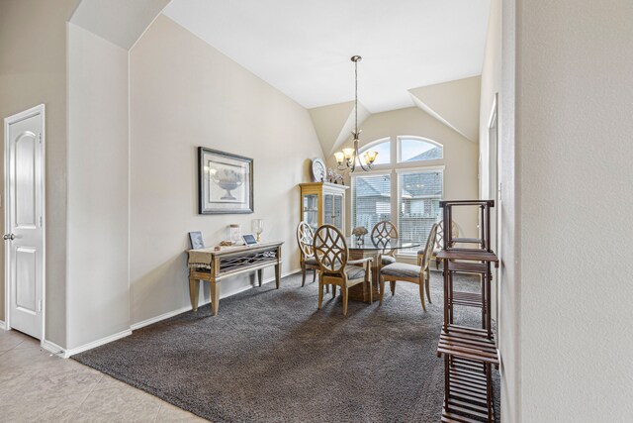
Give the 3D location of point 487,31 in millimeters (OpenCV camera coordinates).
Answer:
(1938, -2045, 3273)

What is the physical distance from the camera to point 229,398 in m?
1.81

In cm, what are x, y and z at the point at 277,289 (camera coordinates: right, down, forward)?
(-58, 116, 429)

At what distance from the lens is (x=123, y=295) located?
273cm

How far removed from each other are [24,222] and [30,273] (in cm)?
50

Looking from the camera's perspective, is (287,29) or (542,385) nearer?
(542,385)

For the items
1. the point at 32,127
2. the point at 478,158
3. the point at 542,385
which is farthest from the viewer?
the point at 478,158

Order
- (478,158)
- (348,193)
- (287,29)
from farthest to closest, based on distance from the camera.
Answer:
(348,193)
(478,158)
(287,29)

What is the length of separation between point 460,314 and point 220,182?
11.0 ft

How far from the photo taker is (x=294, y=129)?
5559 millimetres

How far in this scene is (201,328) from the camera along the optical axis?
9.57 feet

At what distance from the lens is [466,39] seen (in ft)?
11.5

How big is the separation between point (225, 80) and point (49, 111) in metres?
2.05

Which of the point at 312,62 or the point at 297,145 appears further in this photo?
the point at 297,145

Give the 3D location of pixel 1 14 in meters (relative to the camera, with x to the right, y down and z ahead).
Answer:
(-3.33, -2.08, 3.04)

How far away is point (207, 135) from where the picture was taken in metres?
3.72

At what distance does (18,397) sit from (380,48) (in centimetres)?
470

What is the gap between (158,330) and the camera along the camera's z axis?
287cm

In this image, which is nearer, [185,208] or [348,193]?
[185,208]

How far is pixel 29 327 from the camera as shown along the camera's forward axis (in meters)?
2.74

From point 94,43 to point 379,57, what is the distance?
3239 millimetres

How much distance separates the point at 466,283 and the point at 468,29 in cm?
351

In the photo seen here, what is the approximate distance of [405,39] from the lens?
3.54 m
